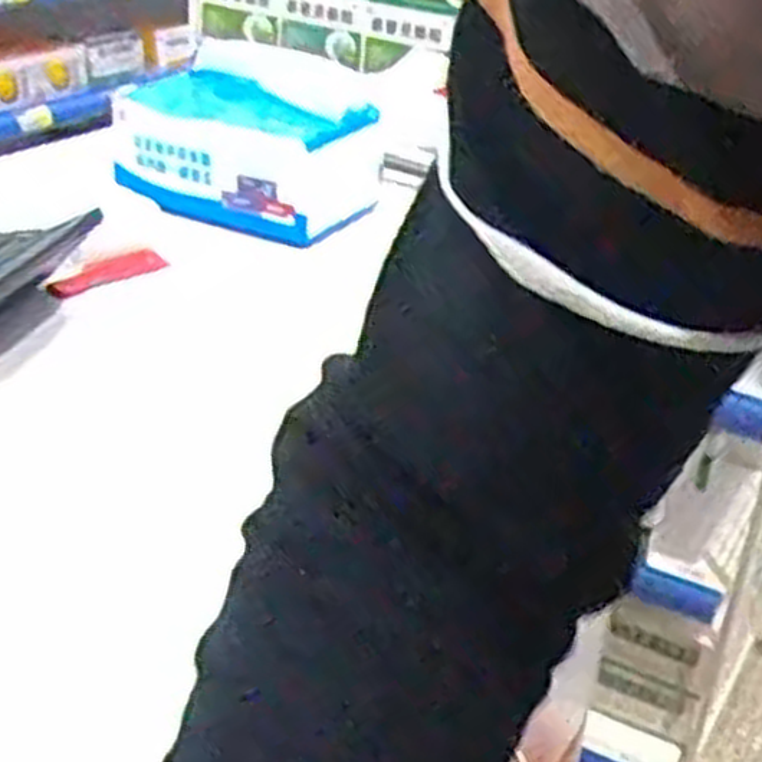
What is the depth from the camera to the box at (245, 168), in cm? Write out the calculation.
Edge pixels: (112, 125), (377, 185)
True span parallel to the image plane ≈ 16.2 cm
Span in the image = √((377 − 112)² + (185 − 125)²) = 272 px
Focal length ≈ 1130 px
Depth = focal length × true span ÷ span in the image = 1130 × 16.2 ÷ 272 = 67.3 cm
